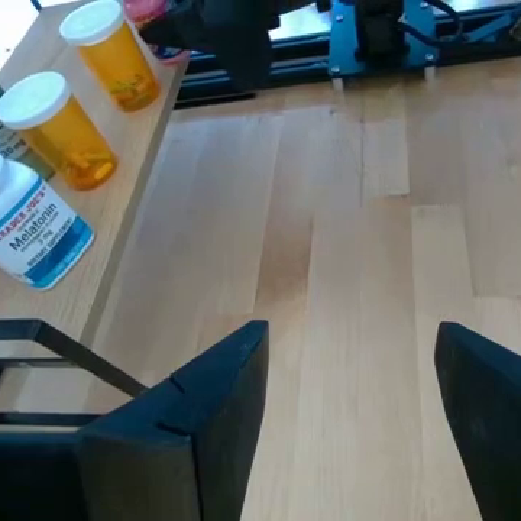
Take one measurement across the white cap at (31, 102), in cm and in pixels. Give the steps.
Physical span: about 4.4 cm
Edge pixels: (4, 124), (62, 77)
Span in the image = sqrt((62 - 4)^2 + (124 - 77)^2) = 75 px
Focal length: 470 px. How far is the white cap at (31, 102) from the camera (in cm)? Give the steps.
Depth = focal length * physical span / span in the image = 470 * 4.4 / 75 = 27.6 cm
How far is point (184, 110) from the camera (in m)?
0.585
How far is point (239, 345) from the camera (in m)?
0.090
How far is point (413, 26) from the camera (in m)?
0.525
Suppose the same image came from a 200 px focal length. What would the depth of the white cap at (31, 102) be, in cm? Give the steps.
Depth = focal length * physical span / span in the image = 200 * 4.4 / 75 = 11.7 cm
